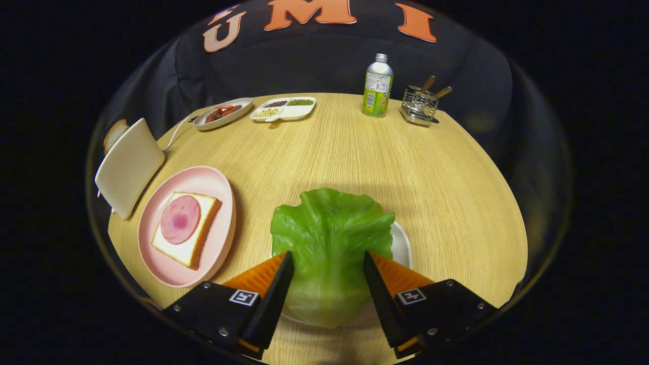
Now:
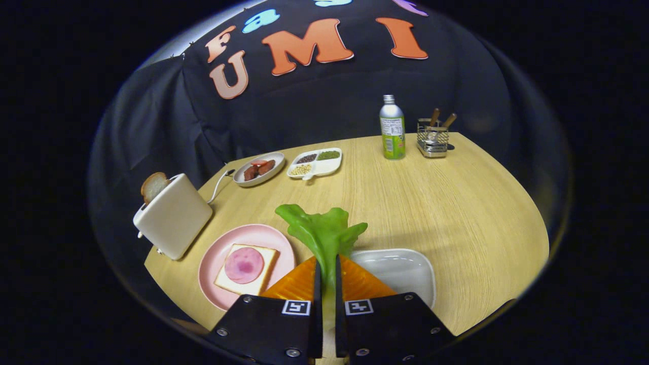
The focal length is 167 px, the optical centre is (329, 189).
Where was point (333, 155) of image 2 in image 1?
[306, 102]
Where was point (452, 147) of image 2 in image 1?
[437, 121]
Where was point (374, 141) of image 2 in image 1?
[354, 98]
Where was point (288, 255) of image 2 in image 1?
[228, 204]
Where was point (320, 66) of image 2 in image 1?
[316, 25]
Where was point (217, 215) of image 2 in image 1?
[168, 162]
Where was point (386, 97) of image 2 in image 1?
[379, 55]
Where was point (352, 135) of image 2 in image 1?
[330, 90]
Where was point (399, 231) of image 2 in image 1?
[369, 188]
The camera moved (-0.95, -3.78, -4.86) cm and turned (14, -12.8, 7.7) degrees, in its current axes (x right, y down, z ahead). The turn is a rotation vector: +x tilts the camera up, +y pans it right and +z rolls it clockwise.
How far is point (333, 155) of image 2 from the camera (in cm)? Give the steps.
In image 1: (306, 102)
Lens distortion: too large to triangulate
Depth by eye ≈ 48.4 cm
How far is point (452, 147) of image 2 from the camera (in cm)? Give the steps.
In image 1: (437, 121)
Lens distortion: too large to triangulate
Depth by eye ≈ 40.1 cm
